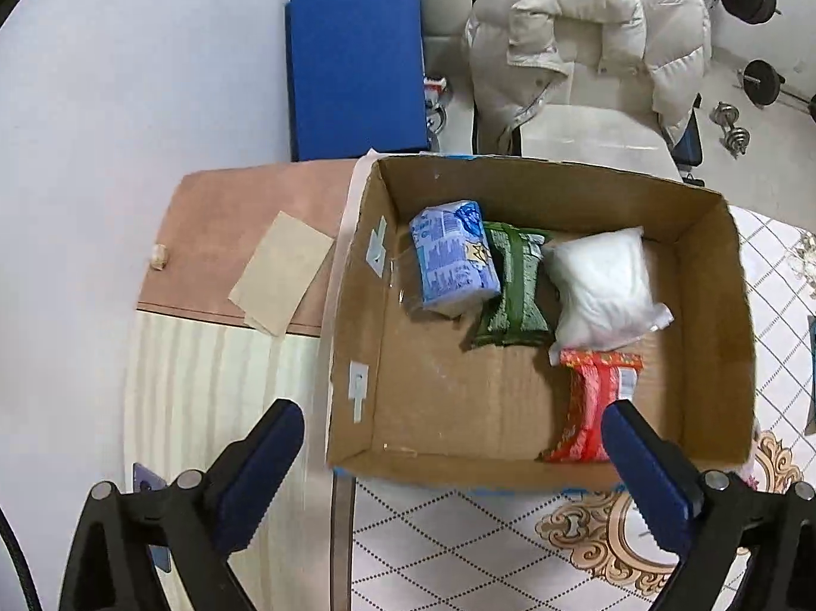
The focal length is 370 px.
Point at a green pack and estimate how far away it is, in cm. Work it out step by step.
Location: (517, 288)
Edge pixels: (511, 346), (523, 228)
Size in pixels = sqrt((523 - 511)^2 + (346 - 228)^2) = 119 px
True size ≈ 11.0 cm
Depth = focal length * true size / size in pixels = 370 * 11.0 / 119 = 34.2 cm
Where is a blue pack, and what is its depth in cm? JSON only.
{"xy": [452, 264], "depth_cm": 30.4}
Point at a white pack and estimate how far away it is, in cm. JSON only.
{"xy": [603, 288], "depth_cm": 29.7}
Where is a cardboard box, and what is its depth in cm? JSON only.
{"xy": [716, 320], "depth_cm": 28.2}
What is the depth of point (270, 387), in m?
0.347
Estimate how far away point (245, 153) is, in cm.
58.8
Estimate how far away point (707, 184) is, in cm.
119.0
